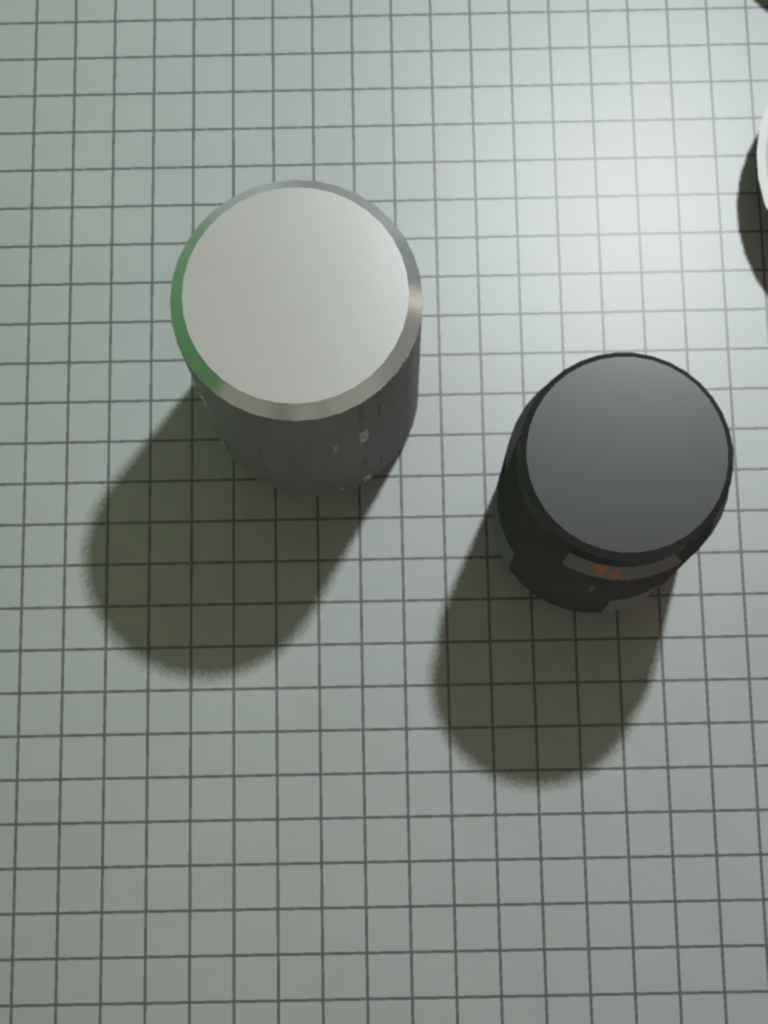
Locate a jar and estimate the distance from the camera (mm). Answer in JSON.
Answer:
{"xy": [611, 481], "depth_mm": 473}

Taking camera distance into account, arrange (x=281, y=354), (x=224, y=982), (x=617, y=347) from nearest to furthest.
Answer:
(x=281, y=354) → (x=224, y=982) → (x=617, y=347)

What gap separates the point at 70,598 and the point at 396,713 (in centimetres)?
12.0

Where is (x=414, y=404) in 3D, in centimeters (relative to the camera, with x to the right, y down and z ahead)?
(1.0, -3.6, 55.0)

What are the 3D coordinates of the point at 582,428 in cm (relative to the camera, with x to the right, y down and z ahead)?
(5.8, -2.4, 47.7)

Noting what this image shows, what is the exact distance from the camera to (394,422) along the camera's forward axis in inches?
20.60

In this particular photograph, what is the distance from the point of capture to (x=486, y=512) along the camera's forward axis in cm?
57.1

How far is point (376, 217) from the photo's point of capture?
0.477 metres

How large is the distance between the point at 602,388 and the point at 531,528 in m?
0.047

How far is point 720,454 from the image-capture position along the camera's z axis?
475mm

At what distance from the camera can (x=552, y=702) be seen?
557mm

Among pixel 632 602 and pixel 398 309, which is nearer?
pixel 398 309

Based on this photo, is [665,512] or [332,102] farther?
[332,102]

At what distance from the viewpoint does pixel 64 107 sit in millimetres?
603

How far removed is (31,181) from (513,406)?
0.641 ft

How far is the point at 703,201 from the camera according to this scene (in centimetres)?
59.4

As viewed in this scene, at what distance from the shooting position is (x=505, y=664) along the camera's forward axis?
56.0 cm

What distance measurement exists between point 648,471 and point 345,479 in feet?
0.393
